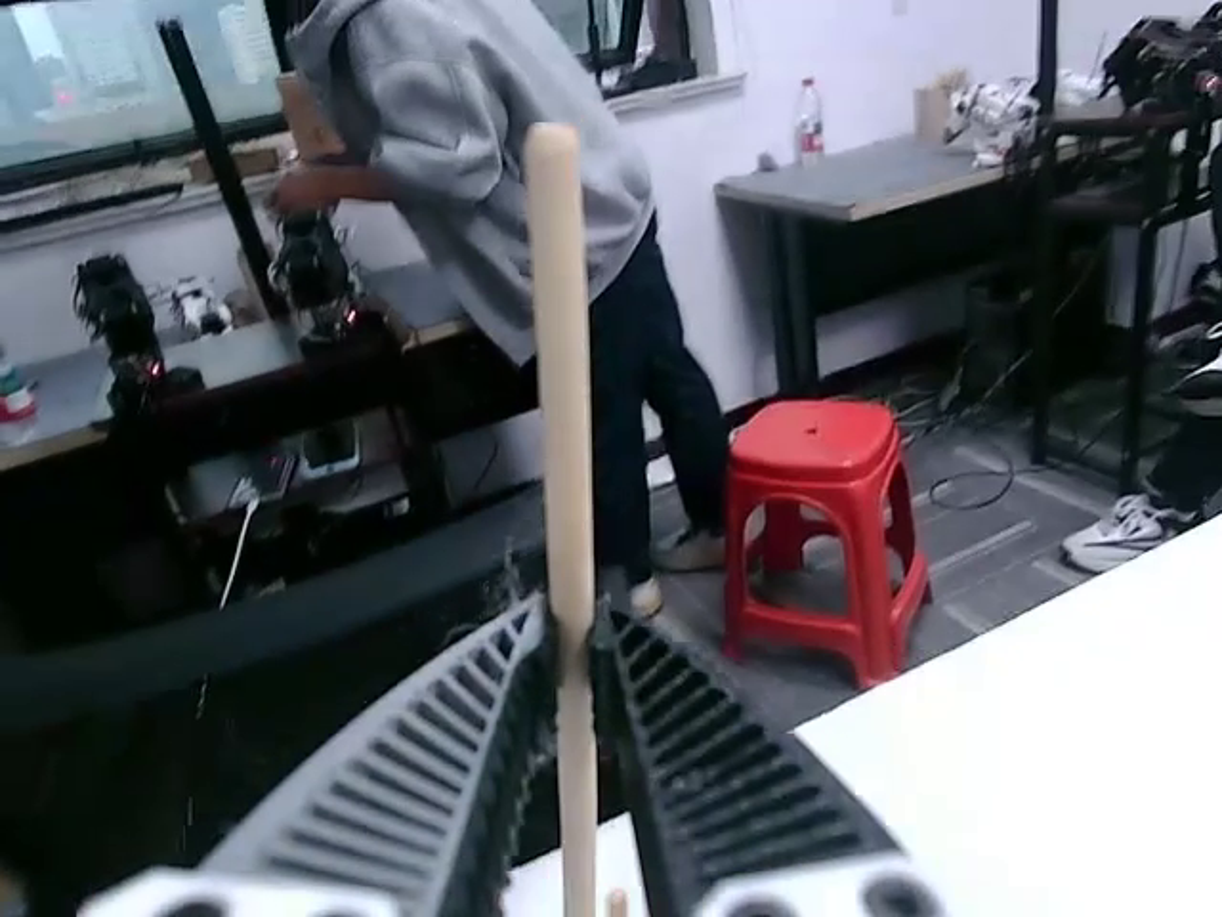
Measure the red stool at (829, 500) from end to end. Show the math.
True span: about 47.1 cm
Endpoints: (827, 648), (831, 401)
Span in the image = sqrt((831 - 827)^2 + (648 - 401)^2) = 247 px
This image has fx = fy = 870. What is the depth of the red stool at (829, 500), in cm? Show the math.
Depth = focal length * true span / span in the image = 870 * 47.1 / 247 = 165.9 cm
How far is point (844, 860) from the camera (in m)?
0.080
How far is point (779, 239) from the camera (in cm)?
230.0
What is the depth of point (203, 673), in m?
0.465
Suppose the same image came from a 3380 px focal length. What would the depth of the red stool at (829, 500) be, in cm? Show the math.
Depth = focal length * true span / span in the image = 3380 * 47.1 / 247 = 644.5 cm
